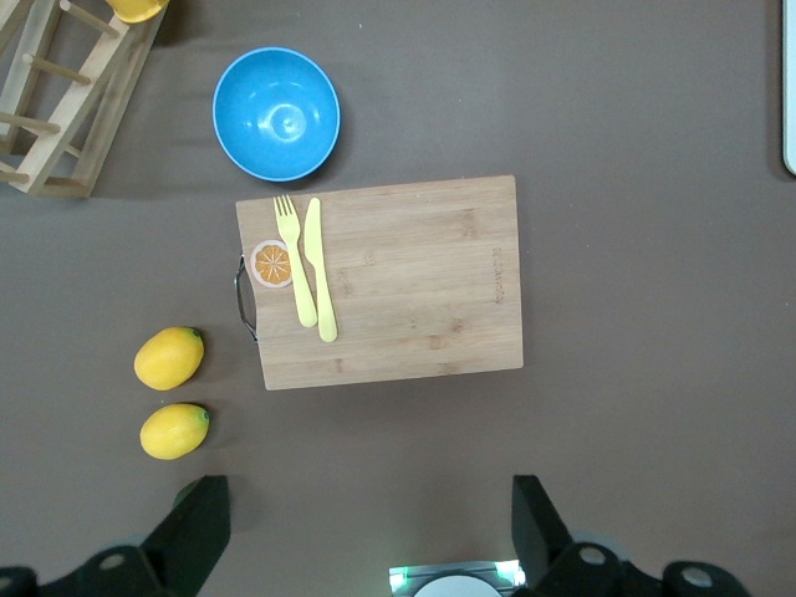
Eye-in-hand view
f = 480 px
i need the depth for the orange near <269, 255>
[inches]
22.6

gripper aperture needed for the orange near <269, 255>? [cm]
4.5

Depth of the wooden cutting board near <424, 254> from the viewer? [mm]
578

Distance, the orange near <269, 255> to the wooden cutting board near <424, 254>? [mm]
185

